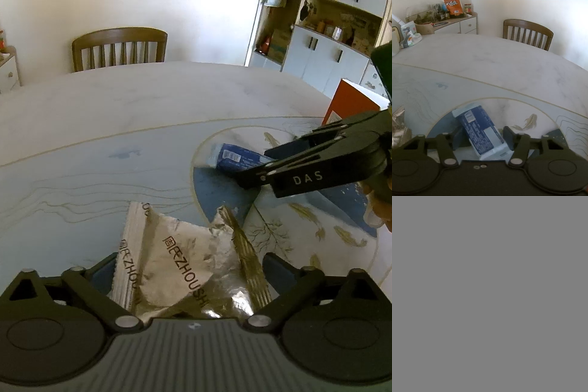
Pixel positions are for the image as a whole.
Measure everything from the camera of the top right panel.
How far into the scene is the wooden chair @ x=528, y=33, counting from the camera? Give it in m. around 0.882 m
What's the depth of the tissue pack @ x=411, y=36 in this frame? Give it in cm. around 41.2 cm
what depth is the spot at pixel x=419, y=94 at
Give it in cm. around 21.4 cm
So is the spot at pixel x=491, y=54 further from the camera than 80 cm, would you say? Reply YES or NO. NO
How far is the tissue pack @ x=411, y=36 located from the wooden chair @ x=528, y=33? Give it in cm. around 94.3 cm
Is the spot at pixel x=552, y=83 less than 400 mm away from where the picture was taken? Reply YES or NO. YES
